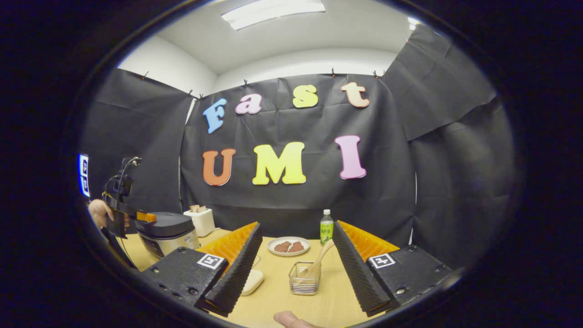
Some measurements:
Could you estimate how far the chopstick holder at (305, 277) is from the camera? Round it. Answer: around 29 centimetres
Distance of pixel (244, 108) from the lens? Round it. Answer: around 109 centimetres
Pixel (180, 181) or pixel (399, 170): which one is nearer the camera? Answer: pixel (399, 170)
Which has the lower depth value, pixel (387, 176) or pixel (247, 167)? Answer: pixel (387, 176)
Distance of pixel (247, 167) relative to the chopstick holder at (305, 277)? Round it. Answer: around 87 centimetres
